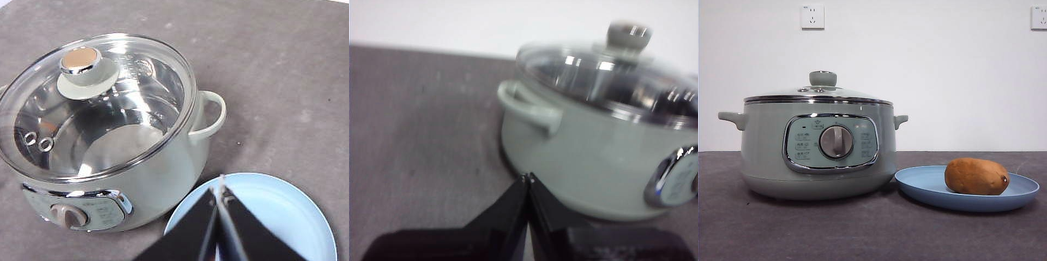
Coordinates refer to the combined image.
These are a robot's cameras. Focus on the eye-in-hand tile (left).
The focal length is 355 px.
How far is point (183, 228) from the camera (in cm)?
9.6
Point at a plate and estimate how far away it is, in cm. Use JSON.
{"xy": [295, 216], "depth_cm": 44.5}
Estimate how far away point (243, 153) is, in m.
0.522
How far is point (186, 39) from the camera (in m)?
0.715
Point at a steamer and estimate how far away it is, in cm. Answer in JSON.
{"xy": [160, 171], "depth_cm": 39.8}
